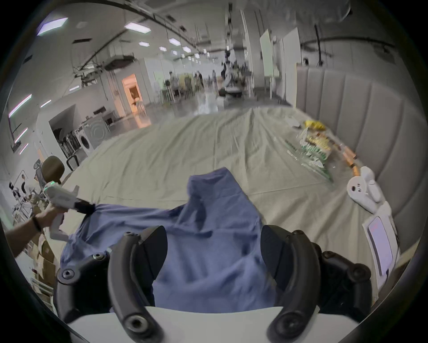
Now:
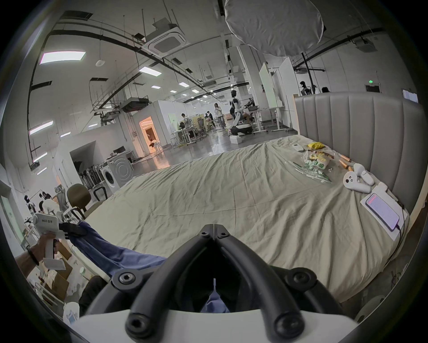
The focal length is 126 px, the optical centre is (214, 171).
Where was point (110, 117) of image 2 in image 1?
[92, 77]
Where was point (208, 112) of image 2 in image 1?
[198, 72]
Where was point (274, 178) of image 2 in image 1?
[255, 158]
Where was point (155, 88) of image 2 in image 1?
[142, 46]
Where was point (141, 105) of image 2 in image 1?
[125, 63]
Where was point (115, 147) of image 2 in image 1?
[96, 108]
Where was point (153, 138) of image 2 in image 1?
[137, 96]
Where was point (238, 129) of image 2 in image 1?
[227, 92]
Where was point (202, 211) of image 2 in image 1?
[150, 196]
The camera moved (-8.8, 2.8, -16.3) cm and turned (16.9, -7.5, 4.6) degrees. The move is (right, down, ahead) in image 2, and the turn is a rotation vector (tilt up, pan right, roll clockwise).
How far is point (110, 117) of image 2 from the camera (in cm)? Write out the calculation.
In image 1: (92, 77)
Lens distortion: too large to triangulate
Estimated depth ~ 548.9 cm
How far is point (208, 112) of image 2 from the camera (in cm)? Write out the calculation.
In image 1: (198, 72)
Lens distortion: too large to triangulate
Estimated depth ~ 660.6 cm
